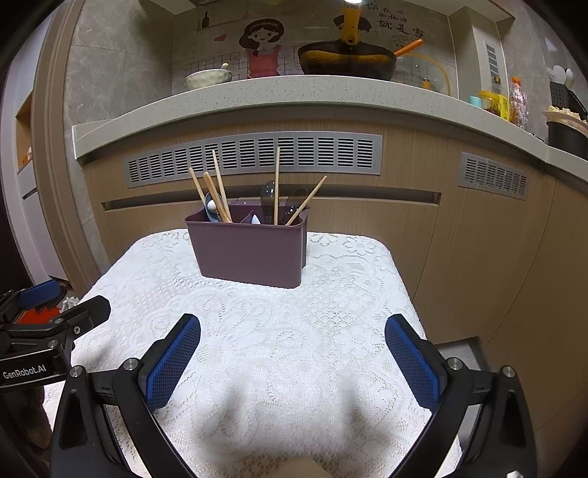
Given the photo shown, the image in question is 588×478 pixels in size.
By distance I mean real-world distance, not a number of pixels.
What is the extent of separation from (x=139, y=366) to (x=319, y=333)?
229mm

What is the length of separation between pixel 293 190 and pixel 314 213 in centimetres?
6.4

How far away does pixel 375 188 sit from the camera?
427 millimetres

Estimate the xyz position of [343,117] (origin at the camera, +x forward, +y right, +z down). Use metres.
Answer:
(0.358, 0.094, -0.242)

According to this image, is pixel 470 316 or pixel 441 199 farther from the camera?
pixel 470 316

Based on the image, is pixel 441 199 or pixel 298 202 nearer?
pixel 298 202

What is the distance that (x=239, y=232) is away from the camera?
307mm

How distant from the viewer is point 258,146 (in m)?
0.396

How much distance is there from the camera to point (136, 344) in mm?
232

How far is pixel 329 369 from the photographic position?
0.716 feet

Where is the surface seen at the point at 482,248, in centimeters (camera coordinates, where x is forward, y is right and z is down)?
(44.9, 51.0, -0.3)

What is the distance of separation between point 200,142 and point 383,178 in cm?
37.5

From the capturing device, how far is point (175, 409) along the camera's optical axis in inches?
6.51

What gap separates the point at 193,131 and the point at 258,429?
0.495m

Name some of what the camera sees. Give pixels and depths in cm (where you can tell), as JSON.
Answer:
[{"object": "purple utensil holder", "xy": [250, 254], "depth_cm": 32.3}, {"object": "white lace cloth", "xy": [257, 331]}]

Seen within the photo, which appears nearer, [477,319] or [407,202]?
[407,202]

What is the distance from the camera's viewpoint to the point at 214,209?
0.356m

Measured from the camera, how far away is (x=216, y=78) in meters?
0.389
